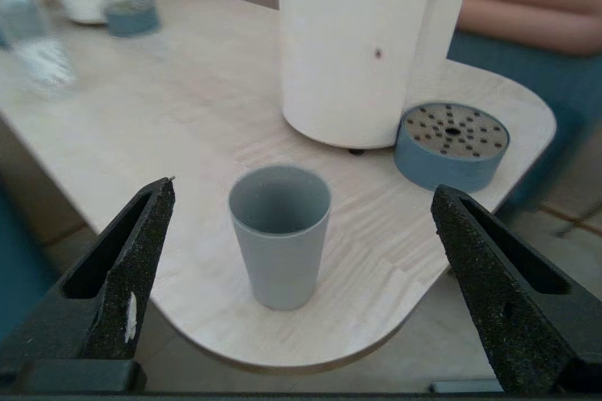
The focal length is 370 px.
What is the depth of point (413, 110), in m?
0.469
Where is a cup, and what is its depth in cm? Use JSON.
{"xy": [281, 195], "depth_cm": 31.8}
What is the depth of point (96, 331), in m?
0.073
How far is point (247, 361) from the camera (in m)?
0.309
